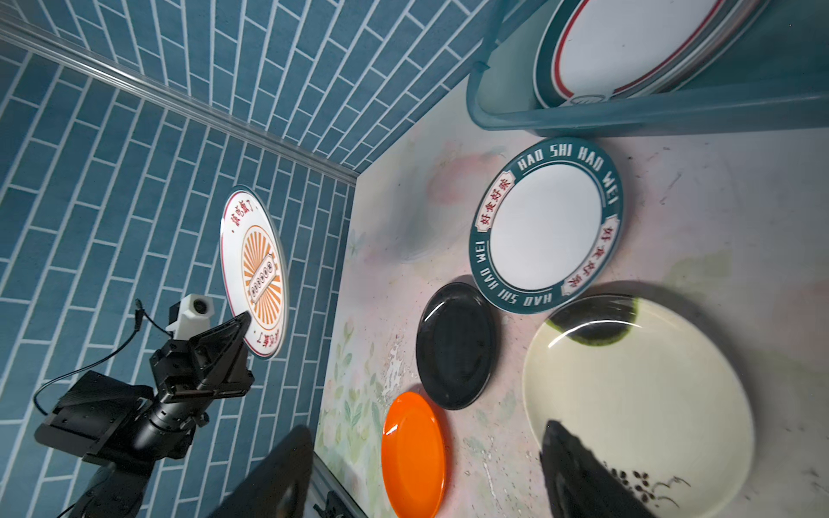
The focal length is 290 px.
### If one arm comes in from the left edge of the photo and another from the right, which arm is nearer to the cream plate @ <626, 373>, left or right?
right

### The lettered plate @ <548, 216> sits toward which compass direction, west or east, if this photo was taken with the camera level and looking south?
west

